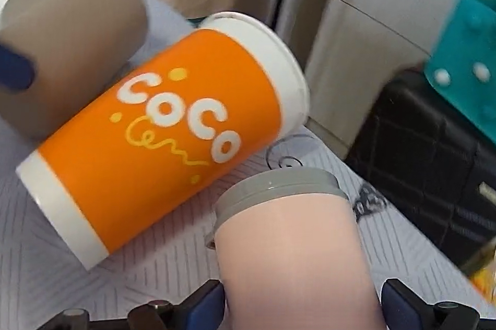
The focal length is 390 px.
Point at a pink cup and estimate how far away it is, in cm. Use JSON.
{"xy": [309, 329], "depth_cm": 11.7}
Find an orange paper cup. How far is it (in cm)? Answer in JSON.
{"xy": [211, 101], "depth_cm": 16.6}
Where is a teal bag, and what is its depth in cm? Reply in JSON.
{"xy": [489, 35], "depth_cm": 50.0}
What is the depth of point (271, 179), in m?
0.140
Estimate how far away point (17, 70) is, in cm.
13.6
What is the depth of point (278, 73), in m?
0.184
